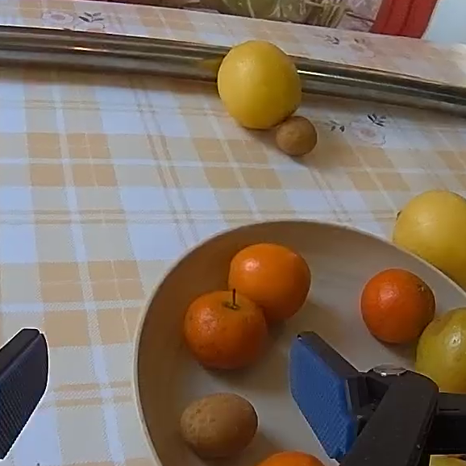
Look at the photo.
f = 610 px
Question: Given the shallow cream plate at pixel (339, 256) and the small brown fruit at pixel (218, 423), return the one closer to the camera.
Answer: the small brown fruit

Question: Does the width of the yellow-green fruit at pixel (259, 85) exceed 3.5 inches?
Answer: no

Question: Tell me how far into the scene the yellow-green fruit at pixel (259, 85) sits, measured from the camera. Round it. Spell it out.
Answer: fifteen inches

